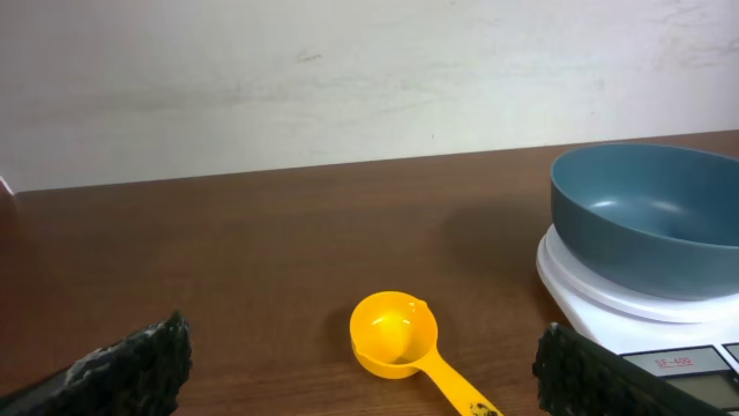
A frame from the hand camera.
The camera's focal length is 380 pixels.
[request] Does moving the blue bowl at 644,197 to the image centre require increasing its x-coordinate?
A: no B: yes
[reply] A
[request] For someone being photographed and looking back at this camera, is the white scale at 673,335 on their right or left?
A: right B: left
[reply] B
